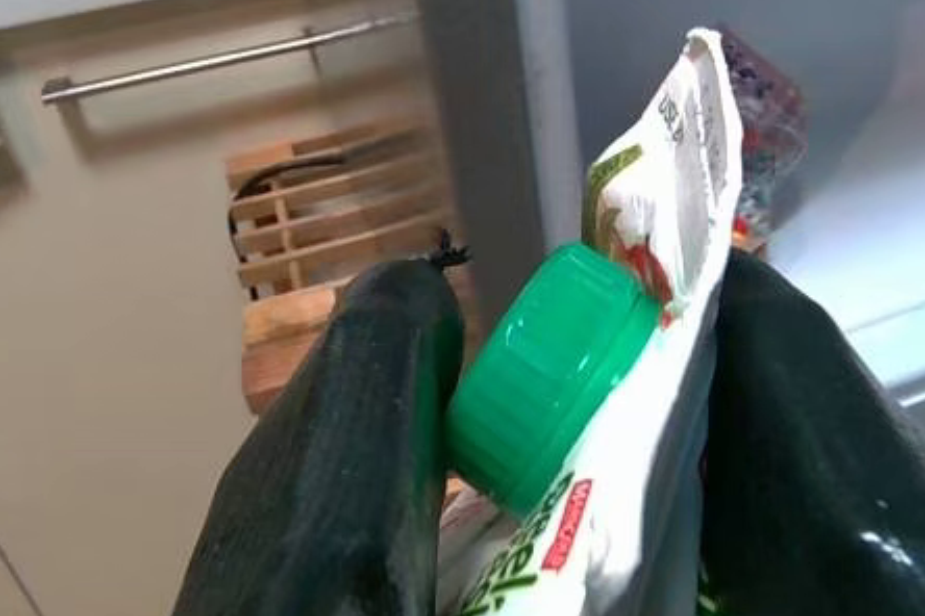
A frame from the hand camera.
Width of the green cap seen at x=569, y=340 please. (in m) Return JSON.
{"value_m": 0.012}
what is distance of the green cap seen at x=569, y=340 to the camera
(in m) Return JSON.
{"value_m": 0.079}
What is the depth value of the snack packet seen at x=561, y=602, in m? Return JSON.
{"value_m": 0.062}
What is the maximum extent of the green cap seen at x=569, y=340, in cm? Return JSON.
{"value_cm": 2.5}
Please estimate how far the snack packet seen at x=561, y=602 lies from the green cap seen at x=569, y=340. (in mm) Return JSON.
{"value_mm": 24}
